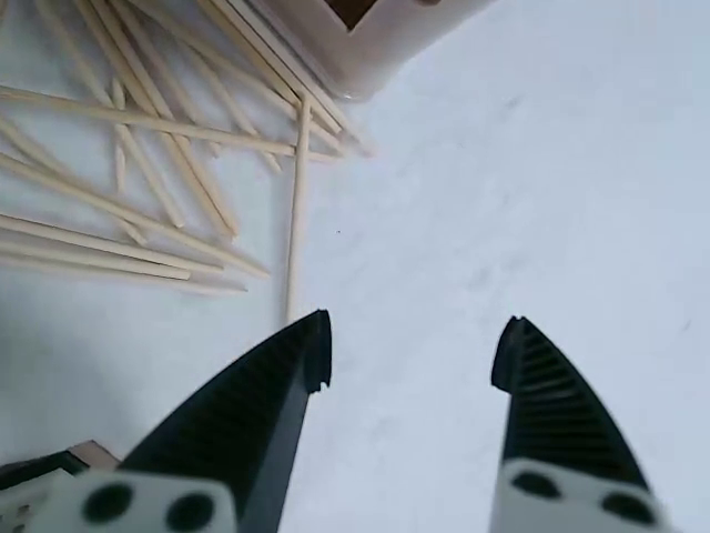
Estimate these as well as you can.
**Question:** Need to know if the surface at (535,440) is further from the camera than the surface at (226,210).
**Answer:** No

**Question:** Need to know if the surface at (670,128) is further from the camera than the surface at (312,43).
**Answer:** Yes

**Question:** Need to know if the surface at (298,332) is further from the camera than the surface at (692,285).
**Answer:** No

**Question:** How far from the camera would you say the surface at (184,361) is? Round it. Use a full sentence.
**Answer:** The distance between the lens and the surface at (184,361) is 10 inches.

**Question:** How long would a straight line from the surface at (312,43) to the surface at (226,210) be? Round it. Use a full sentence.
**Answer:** The vector from the surface at (312,43) to the surface at (226,210) has a length of 4 inches.

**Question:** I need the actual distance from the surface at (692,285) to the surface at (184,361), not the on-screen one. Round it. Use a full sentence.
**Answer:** A string stretched from the surface at (692,285) to the surface at (184,361) would measure 13 inches.

